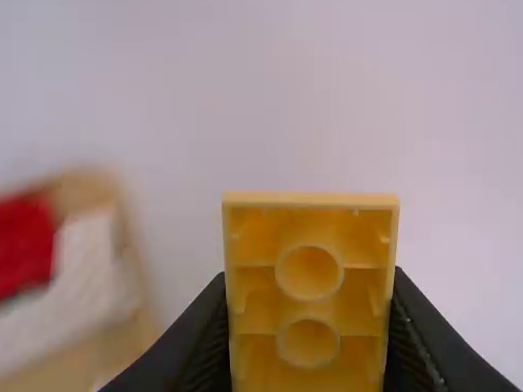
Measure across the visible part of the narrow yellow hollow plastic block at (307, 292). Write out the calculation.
True span ≈ 3.2 cm
Opposite edges: (227, 292), (391, 292)
Span in pixels = 391 − 227 = 164 px
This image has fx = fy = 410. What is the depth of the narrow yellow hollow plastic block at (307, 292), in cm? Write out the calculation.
Distance = focal length × true span ÷ span in pixels = 410 × 3.2 ÷ 164 = 8.0 cm
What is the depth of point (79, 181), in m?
0.27
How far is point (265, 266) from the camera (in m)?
0.08
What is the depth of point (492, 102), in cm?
29.3
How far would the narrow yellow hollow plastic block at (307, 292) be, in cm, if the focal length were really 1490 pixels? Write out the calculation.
Distance = focal length × true span ÷ span in pixels = 1490 × 3.2 ÷ 164 = 29.1 cm
